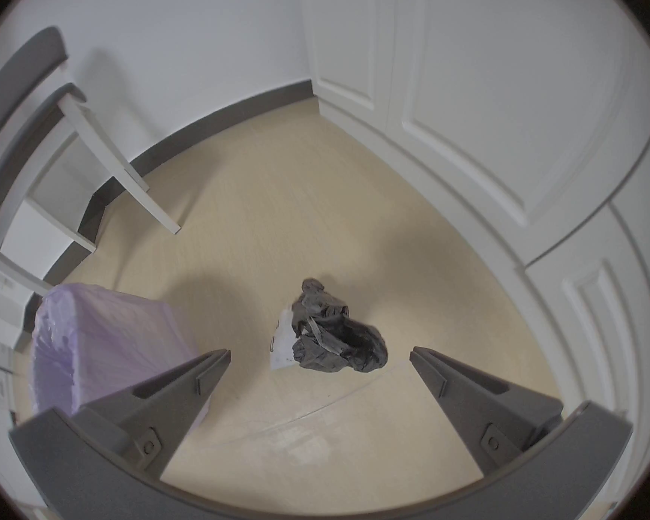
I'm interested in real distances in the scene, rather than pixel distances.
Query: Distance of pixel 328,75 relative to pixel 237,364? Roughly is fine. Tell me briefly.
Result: 752 mm or so.
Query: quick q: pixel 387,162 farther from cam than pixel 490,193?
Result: Yes.
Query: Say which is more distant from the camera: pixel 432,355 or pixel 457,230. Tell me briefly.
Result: Farther: pixel 457,230
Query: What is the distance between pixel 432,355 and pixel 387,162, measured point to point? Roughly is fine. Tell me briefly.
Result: It comes to 504 mm.
